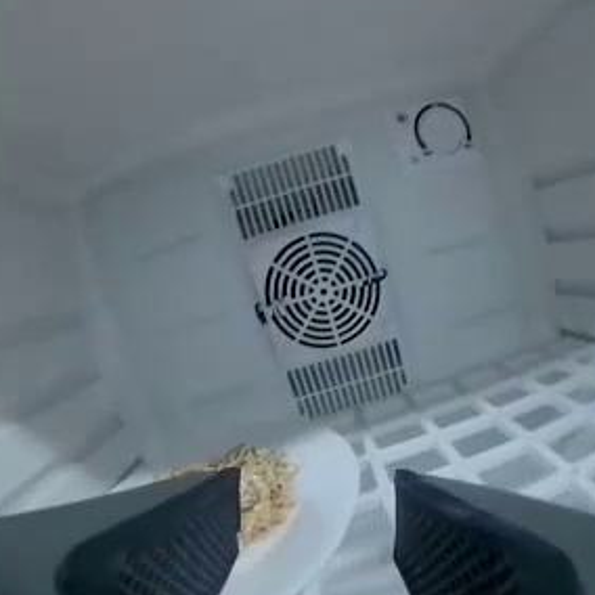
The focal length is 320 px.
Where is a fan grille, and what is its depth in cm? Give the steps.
Pixel: (323, 283)
Endpoints: (267, 271), (378, 308)
Size in the image = √((378 - 267)² + (308 - 271)²) = 117 px
Real size ≈ 8.3 cm
Distance = focal length · real size / size in the image = 320 · 8.3 / 117 = 22.7 cm
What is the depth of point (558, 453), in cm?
11.1
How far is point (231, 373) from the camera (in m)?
0.229
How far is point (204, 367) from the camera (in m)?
0.228
